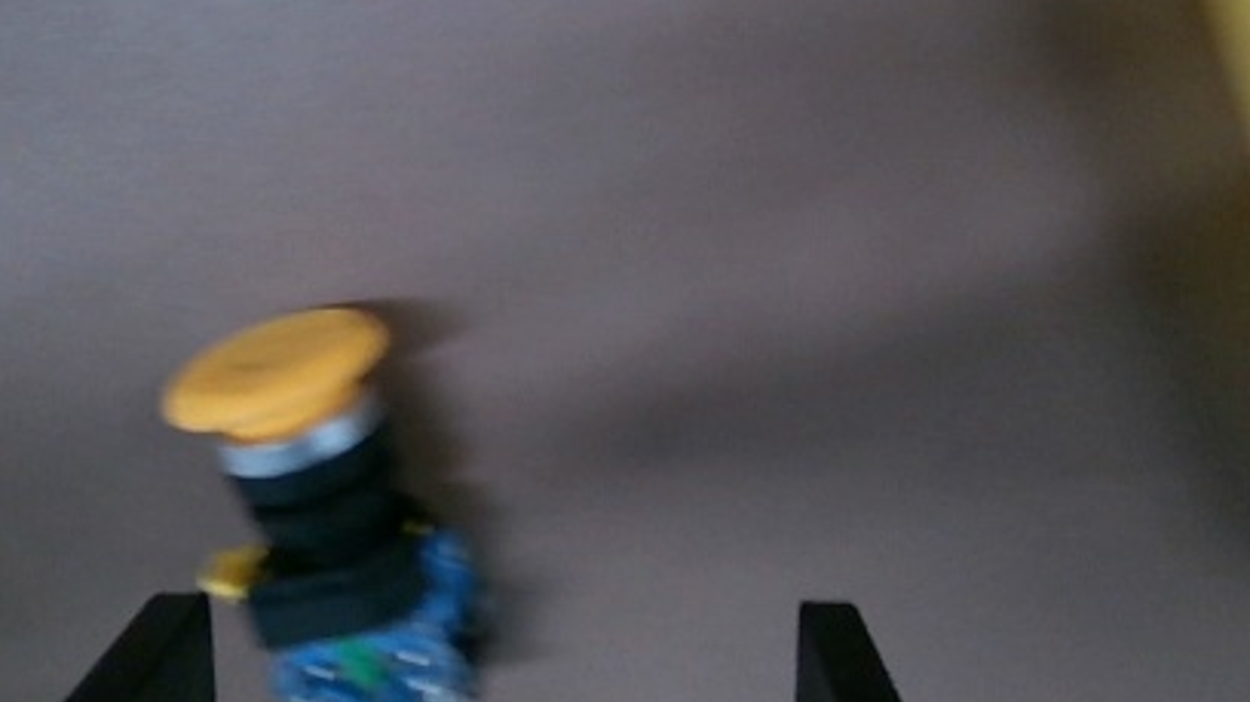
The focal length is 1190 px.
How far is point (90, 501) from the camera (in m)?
0.24
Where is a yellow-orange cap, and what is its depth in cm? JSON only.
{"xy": [283, 378], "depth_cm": 20.2}
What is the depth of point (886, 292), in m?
0.22
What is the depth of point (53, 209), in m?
0.23
